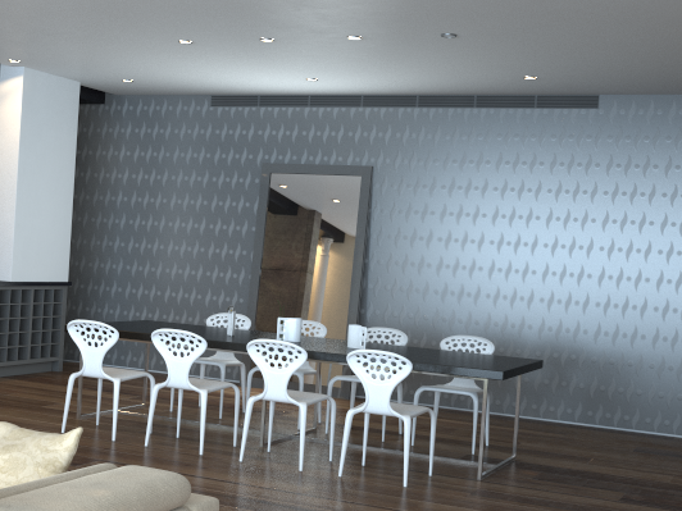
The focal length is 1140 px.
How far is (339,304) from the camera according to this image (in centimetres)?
1124

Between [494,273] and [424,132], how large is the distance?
4.99ft

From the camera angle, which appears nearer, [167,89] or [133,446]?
[133,446]

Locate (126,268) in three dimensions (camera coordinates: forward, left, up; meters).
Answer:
(12.32, 2.35, -0.14)

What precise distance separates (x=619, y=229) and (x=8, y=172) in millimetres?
5712

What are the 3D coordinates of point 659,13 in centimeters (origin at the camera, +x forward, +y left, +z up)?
(710, -193, 147)

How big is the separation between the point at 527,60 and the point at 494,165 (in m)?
1.99

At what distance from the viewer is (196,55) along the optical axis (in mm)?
9527

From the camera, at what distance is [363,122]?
1134 centimetres

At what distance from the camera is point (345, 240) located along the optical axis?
11.3 metres

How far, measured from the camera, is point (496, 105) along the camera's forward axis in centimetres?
1084

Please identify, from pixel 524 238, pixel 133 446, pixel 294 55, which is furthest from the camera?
pixel 524 238

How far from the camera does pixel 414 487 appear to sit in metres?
7.06

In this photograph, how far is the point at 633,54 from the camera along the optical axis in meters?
8.48

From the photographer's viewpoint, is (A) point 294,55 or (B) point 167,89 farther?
(B) point 167,89

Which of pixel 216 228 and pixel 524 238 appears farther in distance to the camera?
pixel 216 228

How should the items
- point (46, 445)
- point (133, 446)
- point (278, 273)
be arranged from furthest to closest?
point (278, 273) → point (133, 446) → point (46, 445)

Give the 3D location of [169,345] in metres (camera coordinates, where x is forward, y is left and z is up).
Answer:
(7.67, 1.17, -0.61)

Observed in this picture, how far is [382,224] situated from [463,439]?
9.27 ft

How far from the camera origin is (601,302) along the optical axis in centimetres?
1044

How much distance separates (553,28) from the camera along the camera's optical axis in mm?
7710

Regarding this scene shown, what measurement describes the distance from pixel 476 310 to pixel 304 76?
2734 mm

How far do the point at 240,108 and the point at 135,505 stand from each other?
8930mm
